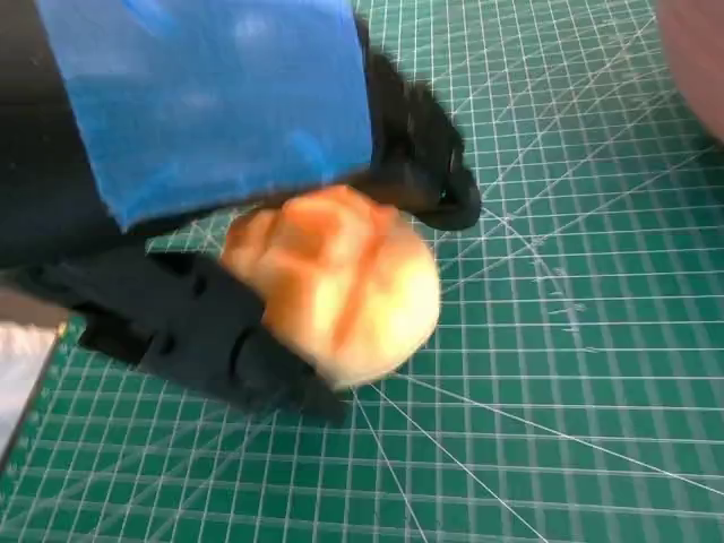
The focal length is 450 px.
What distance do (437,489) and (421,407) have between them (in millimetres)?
26

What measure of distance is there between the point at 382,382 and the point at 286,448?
40 mm

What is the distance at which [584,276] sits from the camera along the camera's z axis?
0.538 ft

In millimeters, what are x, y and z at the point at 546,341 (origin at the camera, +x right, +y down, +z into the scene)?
(65, 23, 155)

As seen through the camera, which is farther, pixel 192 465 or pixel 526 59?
pixel 526 59

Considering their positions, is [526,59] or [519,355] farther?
[526,59]

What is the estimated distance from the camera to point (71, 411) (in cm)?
17.7

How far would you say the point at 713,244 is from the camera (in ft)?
0.526

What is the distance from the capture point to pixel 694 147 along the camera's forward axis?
0.601 feet

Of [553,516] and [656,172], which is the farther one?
[656,172]

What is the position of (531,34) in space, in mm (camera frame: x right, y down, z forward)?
(93, -131, 239)

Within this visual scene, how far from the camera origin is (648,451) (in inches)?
5.19

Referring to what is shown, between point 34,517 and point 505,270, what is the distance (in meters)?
0.194

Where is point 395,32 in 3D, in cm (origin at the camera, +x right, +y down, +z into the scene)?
(2.1, -14.5, 26.4)

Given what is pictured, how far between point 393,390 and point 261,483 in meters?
0.054

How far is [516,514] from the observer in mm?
130

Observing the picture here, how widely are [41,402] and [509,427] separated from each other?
184 mm

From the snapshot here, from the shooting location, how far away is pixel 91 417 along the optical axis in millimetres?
173

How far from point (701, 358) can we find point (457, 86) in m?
0.164

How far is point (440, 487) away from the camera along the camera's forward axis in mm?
138

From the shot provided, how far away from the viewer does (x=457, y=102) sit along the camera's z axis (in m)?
0.223
